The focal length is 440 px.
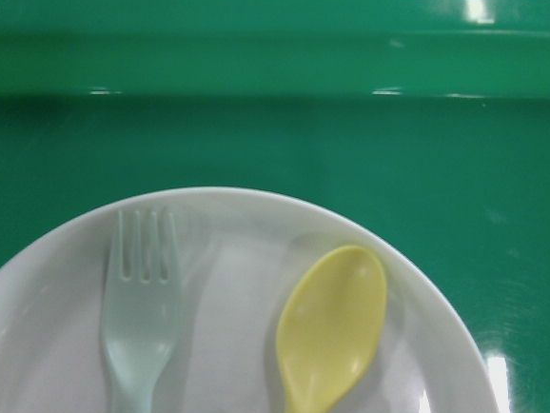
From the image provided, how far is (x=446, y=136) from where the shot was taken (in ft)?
0.522

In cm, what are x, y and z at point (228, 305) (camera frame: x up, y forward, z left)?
(-3.4, 15.2, 1.6)

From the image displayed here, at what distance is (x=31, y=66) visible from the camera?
0.141 m

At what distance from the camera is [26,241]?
0.508ft

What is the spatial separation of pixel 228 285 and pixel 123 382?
4.7 centimetres

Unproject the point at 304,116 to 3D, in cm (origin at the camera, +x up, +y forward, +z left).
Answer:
(3.2, 15.8, -1.1)

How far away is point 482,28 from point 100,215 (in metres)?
0.131

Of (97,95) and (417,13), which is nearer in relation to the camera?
(417,13)

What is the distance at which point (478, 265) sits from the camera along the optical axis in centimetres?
15.9

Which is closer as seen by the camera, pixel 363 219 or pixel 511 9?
pixel 511 9

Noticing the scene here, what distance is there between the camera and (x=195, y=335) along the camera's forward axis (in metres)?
0.151

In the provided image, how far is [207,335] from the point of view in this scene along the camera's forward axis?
0.496 ft

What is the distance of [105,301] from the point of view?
14.8 centimetres

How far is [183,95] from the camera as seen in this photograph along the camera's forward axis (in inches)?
6.16

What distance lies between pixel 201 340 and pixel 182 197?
0.049 meters

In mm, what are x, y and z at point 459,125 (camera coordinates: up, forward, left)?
(29, 159, -66)

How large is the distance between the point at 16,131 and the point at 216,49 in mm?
78

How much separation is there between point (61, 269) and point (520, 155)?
6.50 inches

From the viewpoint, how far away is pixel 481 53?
0.456 ft

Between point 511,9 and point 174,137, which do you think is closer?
point 511,9

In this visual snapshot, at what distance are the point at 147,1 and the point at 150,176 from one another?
0.187 feet
